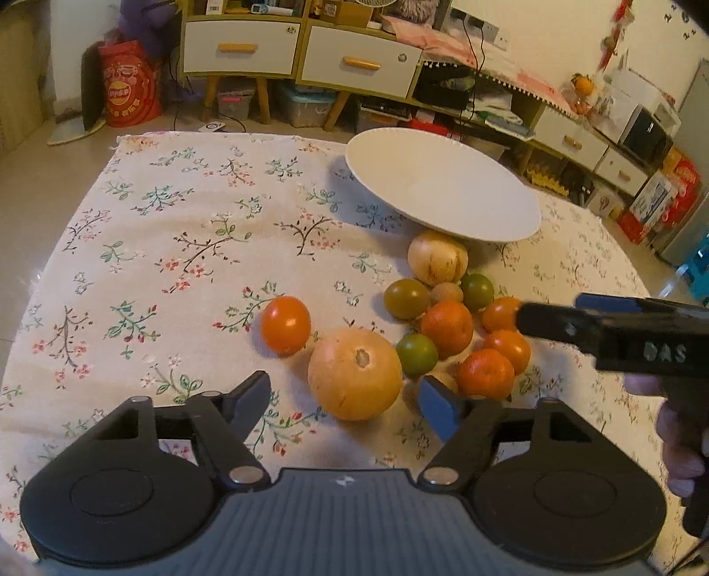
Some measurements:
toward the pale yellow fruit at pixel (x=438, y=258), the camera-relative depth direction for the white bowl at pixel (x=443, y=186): closer
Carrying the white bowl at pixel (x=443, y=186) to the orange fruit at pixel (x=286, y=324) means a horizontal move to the left in the frame.
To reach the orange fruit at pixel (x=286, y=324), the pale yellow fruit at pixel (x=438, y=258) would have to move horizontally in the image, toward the left.
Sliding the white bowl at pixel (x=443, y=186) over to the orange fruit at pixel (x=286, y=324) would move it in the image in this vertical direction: down.
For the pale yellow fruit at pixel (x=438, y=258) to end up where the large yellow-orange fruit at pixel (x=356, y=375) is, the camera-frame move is 3 inches to the left, 3 inches down and 3 inches back.
